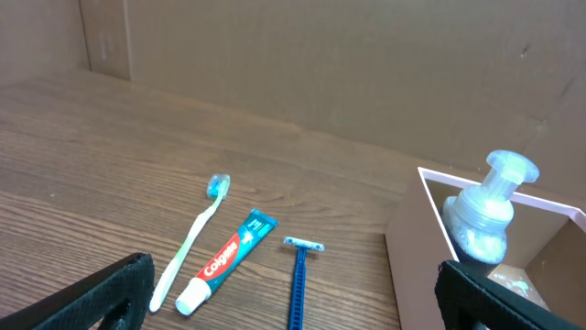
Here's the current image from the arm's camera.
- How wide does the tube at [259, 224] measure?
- around 2.2cm
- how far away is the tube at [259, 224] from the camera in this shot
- around 33.8cm
